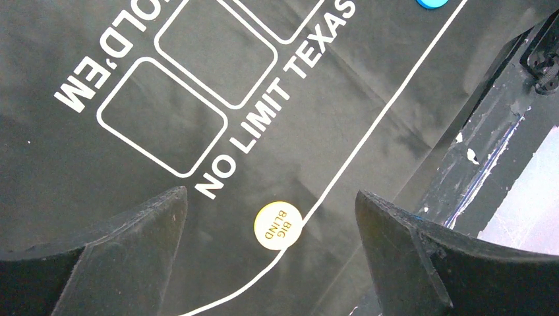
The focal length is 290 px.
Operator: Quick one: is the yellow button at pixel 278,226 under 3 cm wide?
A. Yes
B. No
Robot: B
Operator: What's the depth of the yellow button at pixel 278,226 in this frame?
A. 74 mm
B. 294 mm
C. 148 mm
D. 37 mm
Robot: B
